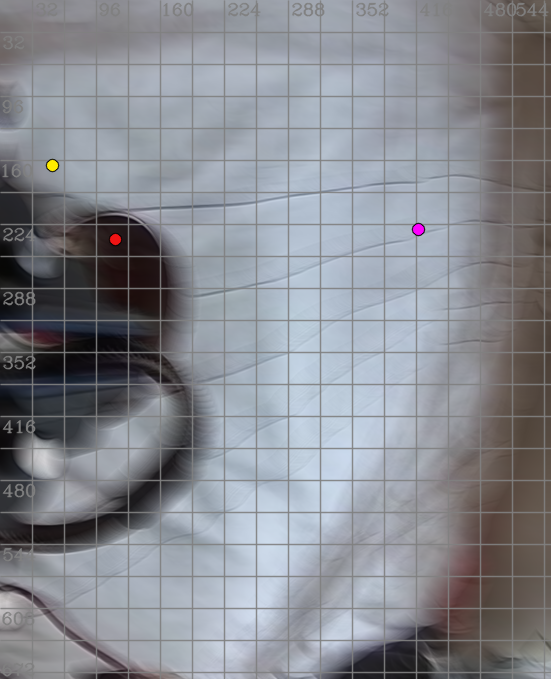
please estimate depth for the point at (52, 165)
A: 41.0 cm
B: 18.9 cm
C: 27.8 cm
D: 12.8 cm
B

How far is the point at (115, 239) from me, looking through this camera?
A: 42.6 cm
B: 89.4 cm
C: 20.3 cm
C

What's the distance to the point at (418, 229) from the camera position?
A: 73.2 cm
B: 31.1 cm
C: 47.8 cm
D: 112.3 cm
C

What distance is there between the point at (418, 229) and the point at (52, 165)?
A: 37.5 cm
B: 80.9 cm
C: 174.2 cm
A

